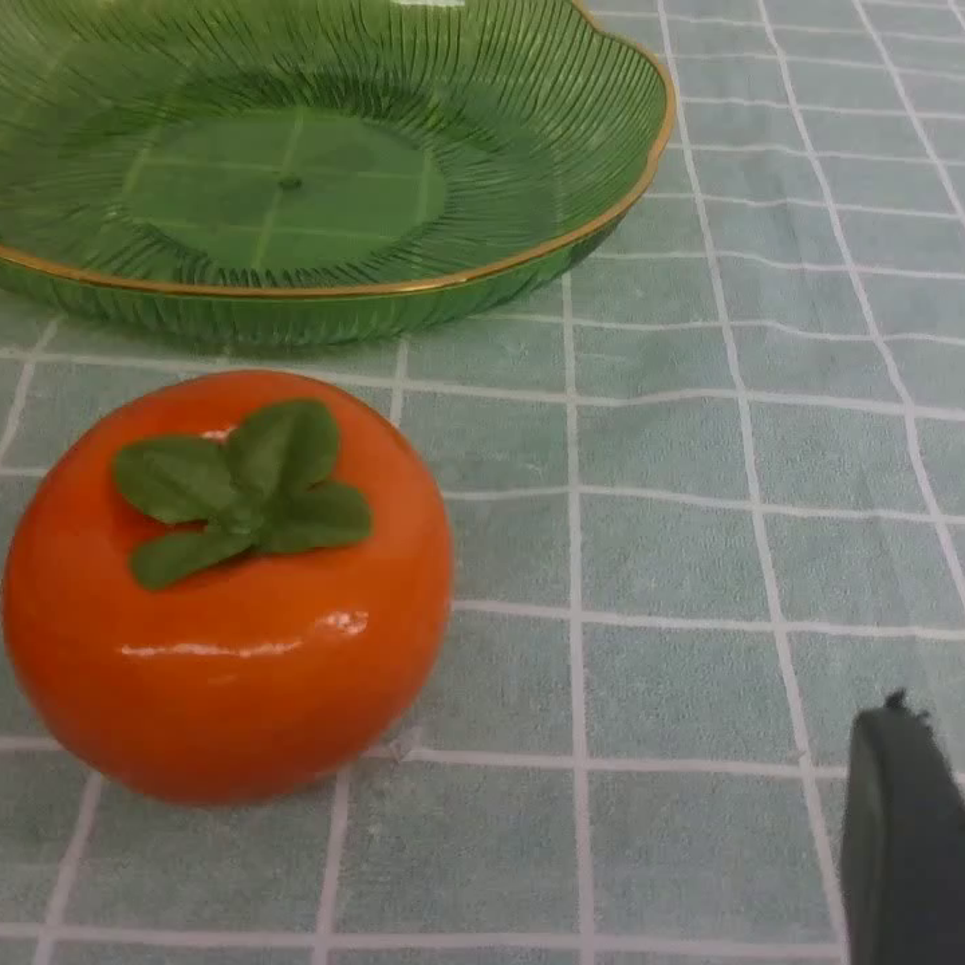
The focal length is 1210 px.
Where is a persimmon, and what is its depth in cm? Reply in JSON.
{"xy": [228, 603], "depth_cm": 20.4}
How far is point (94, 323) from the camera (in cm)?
34.0
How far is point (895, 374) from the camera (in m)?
0.356
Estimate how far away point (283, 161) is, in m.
0.409
